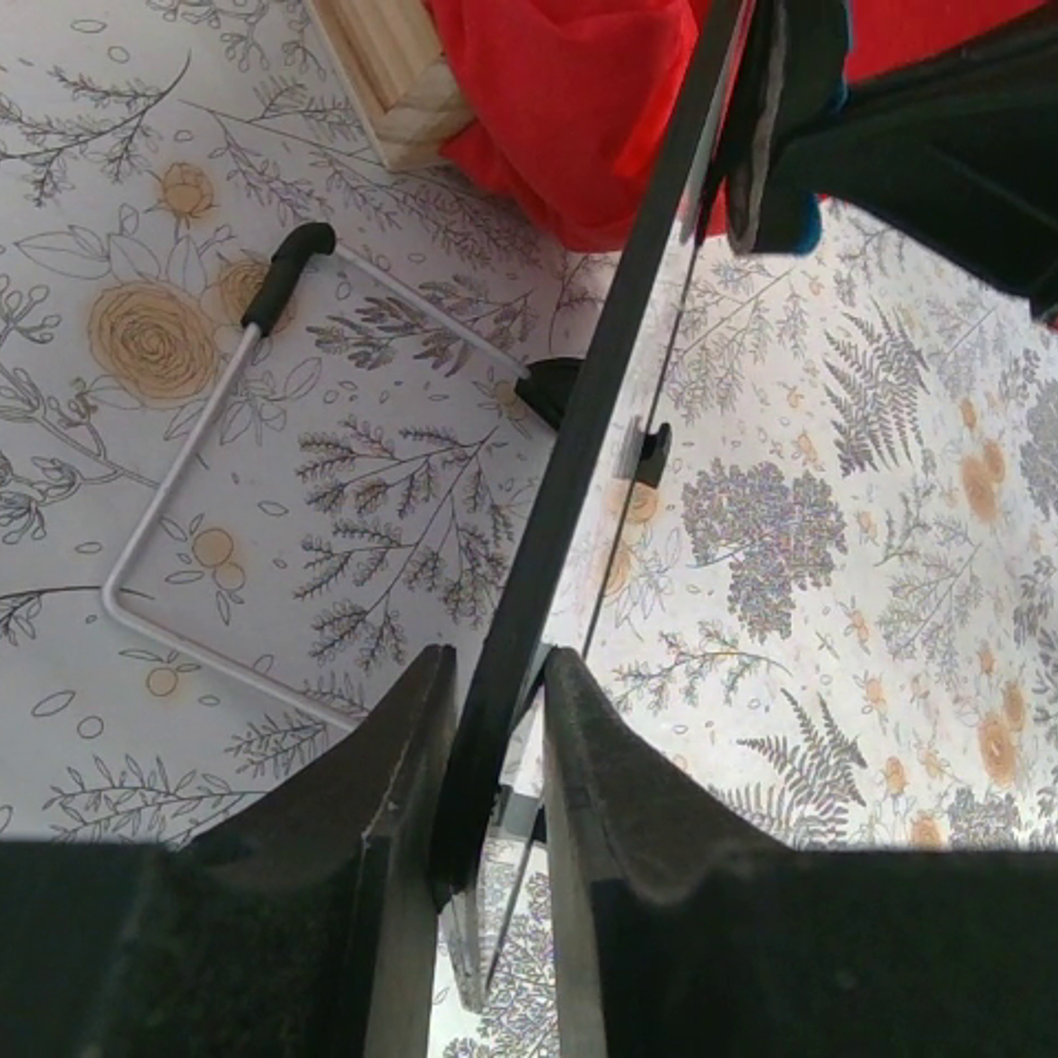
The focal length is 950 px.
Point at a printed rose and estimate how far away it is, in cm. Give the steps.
Pixel: (148, 329)
Opposite edges: (102, 293), (205, 386)
Size in pixels = √((205 - 102)² + (386 - 293)²) = 139 px
Real size ≈ 3.9 cm
Depth = focal length · real size / size in pixels = 950 · 3.9 / 139 = 26.7 cm
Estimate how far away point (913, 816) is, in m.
0.479
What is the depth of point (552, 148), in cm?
32.5
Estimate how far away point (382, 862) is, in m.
0.068
